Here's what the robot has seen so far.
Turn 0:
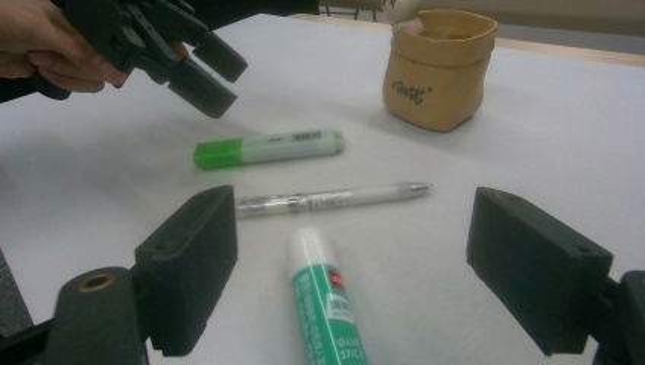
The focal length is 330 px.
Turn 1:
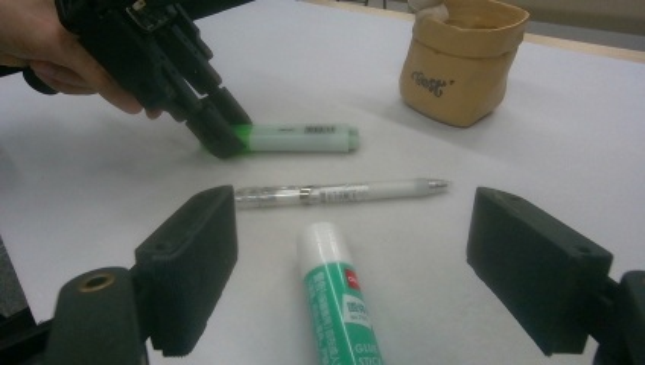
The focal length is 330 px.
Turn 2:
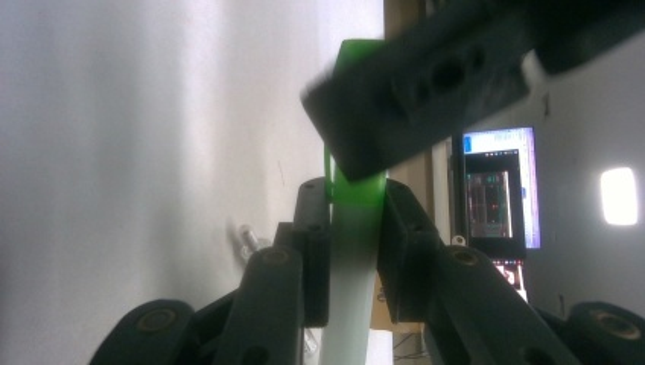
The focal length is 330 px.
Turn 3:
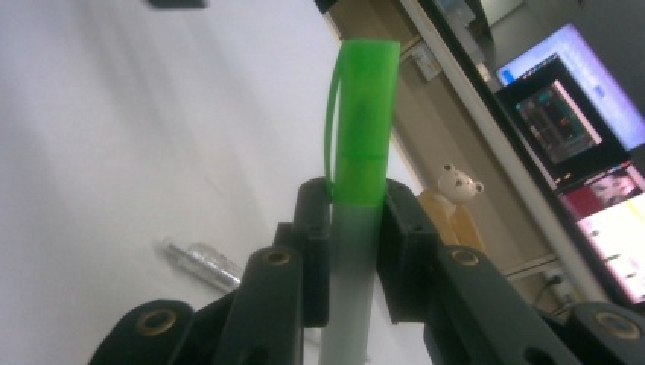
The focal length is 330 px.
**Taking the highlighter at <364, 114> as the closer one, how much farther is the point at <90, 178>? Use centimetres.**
6.6 cm

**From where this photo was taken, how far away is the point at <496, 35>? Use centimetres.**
333.4 cm

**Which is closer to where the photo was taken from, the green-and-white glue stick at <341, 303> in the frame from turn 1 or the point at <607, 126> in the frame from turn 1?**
the green-and-white glue stick at <341, 303> in the frame from turn 1

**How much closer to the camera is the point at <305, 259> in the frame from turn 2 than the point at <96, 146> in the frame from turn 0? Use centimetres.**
24.6 cm

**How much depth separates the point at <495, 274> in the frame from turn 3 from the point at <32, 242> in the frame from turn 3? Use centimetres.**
5.7 cm

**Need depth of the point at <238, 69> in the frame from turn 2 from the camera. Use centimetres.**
14.6 cm

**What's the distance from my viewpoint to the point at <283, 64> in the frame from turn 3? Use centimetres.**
34.7 cm

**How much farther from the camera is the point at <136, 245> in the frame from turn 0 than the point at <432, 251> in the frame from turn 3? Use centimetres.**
14.3 cm

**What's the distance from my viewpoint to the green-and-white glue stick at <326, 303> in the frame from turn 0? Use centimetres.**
14.4 cm

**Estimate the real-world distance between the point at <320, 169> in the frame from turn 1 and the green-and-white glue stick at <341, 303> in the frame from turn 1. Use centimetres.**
12.3 cm

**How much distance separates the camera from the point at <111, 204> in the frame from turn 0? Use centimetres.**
25.0 cm

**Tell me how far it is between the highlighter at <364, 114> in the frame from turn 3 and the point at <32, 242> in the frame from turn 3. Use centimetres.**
12.8 cm

